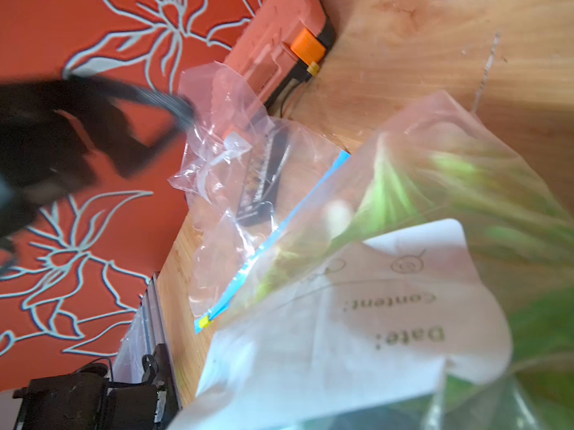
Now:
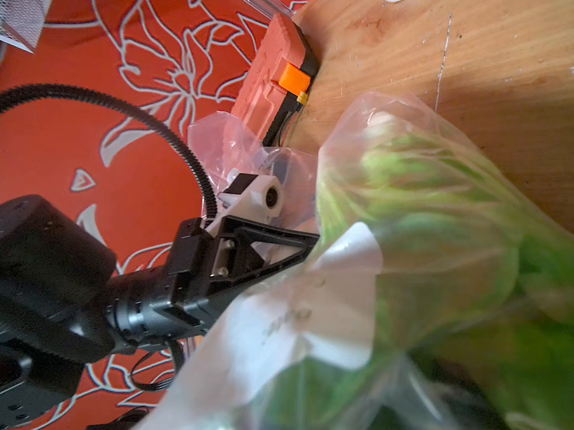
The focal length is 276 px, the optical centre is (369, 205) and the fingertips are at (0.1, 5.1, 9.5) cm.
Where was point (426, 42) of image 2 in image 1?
[467, 54]
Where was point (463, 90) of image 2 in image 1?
[501, 117]
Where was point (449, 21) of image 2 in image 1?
[495, 40]
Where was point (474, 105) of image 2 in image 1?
[510, 136]
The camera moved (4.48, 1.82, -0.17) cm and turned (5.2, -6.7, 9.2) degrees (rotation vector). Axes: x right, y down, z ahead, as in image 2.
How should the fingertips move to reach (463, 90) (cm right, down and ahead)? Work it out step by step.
Same point in image 1: (501, 117)
Lens distortion: small
Corrected for the turn = (501, 117) rotated by (-5.2, 6.7, -9.2) degrees = (524, 116)
Disparity in x = 524 - 463 = 61 px
Pixels from centre = 524 - 369 = 155 px
Depth = (focal length × move right - pixels from centre × move ahead) / disparity = (276 × 4.48 - 155 × (-0.17)) / 61 = (1236.48 - (-26.35)) / 61 = 1262.83 / 61 = 20.7 cm
Right of the camera ≈ 7.1 cm
Down from the camera ≈ -8.1 cm
From the fingertips = (right, down, depth) - fingertips = (7.1, -8.1, 20.7) - (0.1, 5.1, 9.5) = (7.0, -13.2, 11.2) cm
Between the fingers? no
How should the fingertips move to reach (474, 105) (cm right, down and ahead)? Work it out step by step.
Same point in image 1: (510, 136)
Lens distortion: small
Corrected for the turn = (510, 136) rotated by (-5.2, 6.7, -9.2) degrees = (538, 133)
Disparity in x = 538 - 474 = 64 px
Pixels from centre = 538 - 369 = 169 px
Depth = (focal length × move right - pixels from centre × move ahead) / disparity = (276 × 4.48 - 169 × (-0.17)) / 64 = (1236.48 - (-28.73)) / 64 = 1265.21 / 64 = 19.8 cm
Right of the camera ≈ 7.5 cm
Down from the camera ≈ -6.7 cm
From the fingertips = (right, down, depth) - fingertips = (7.5, -6.7, 19.8) - (0.1, 5.1, 9.5) = (7.4, -11.8, 10.3) cm
Between the fingers? no
